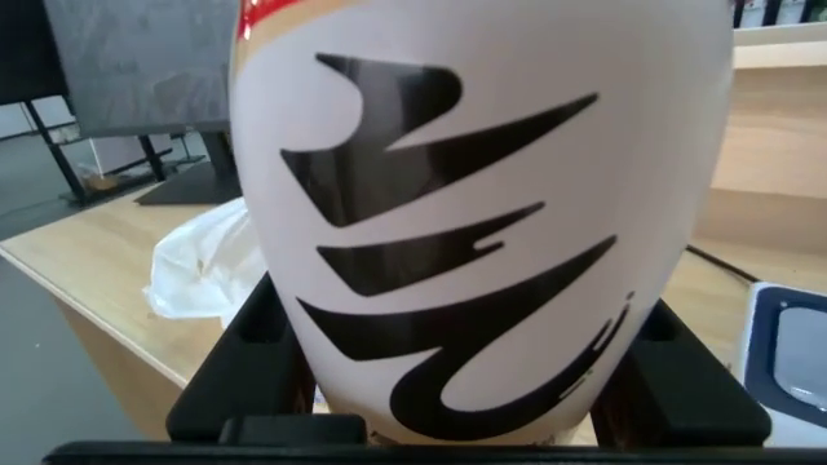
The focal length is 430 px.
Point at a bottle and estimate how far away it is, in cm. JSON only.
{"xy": [478, 220], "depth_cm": 5.3}
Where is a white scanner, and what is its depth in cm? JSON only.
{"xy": [791, 354], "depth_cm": 21.7}
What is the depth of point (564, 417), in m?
0.075
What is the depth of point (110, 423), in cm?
148.4
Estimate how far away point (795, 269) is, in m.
0.373
